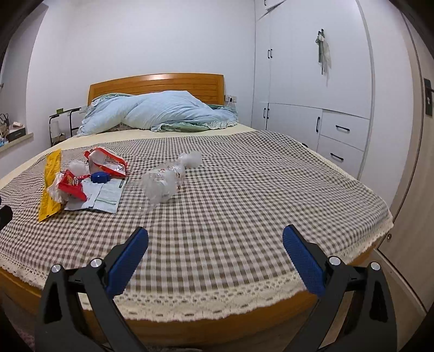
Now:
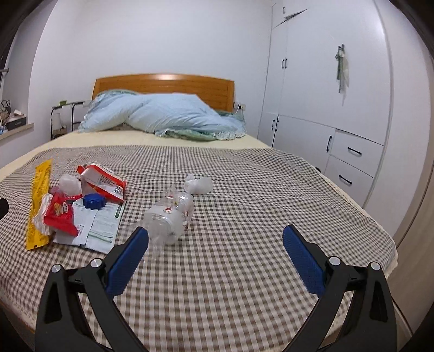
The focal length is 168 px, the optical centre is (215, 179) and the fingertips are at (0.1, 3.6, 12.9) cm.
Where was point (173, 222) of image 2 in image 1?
[167, 183]
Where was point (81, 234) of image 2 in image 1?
[90, 199]
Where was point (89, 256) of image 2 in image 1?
[96, 215]
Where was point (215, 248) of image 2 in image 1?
[203, 202]
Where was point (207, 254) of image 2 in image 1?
[197, 207]
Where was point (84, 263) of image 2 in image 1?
[91, 220]
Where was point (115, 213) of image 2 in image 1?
[119, 185]
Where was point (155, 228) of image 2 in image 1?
[152, 189]
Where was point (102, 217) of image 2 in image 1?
[107, 188]
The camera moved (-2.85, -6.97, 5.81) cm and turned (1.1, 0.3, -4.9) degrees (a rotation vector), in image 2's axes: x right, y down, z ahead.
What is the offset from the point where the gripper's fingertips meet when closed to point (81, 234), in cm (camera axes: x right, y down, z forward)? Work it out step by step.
Same point in image 1: (90, 199)
Lens distortion: too large to triangulate
Estimated depth ≈ 20.7 cm
Right of the camera ≈ -23.0 cm
Down from the camera ≈ 9.4 cm
Offset = (right, down, depth) - fingertips = (-23.0, 9.4, 20.7) - (0.1, 3.6, 12.9) = (-23.1, 5.8, 7.8) cm
Is that point where the fingertips would close? no
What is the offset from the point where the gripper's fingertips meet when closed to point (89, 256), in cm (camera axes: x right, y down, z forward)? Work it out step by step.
Same point in image 1: (96, 215)
Lens distortion: too large to triangulate
Estimated depth ≈ 18.8 cm
Right of the camera ≈ -20.0 cm
Down from the camera ≈ 12.2 cm
Offset = (right, down, depth) - fingertips = (-20.0, 12.2, 18.8) - (0.1, 3.6, 12.9) = (-20.1, 8.6, 5.9) cm
Is that point where the fingertips would close? no
